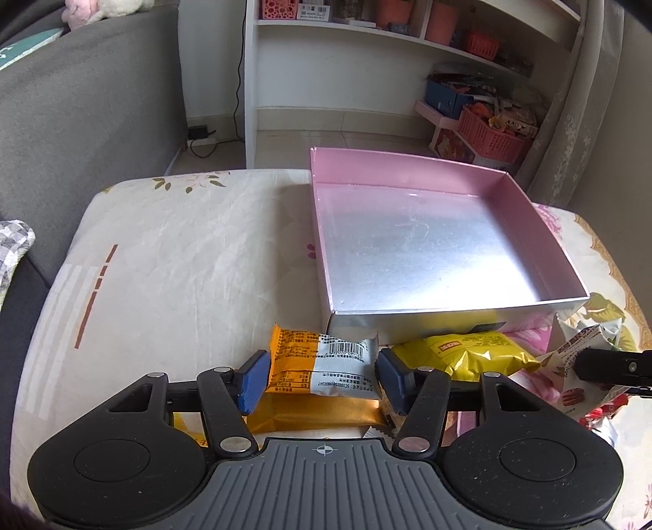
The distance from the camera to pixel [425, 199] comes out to 12.7 in.
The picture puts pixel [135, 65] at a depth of 16.3 in.
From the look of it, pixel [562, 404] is 5.2 in from the camera.
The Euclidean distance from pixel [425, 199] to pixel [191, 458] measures 13.1 in.
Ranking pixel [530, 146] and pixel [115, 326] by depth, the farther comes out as pixel [530, 146].
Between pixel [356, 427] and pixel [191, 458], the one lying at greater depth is pixel [356, 427].
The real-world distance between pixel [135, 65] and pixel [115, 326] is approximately 23.0 in.
